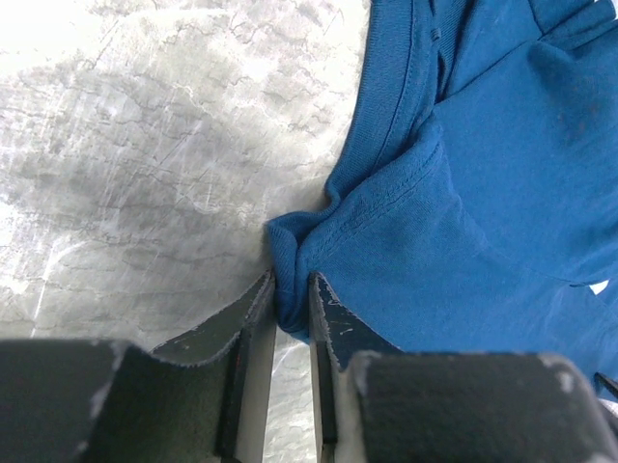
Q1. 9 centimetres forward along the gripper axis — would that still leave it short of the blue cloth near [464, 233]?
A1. no

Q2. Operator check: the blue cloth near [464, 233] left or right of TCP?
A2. From what I can see, right.

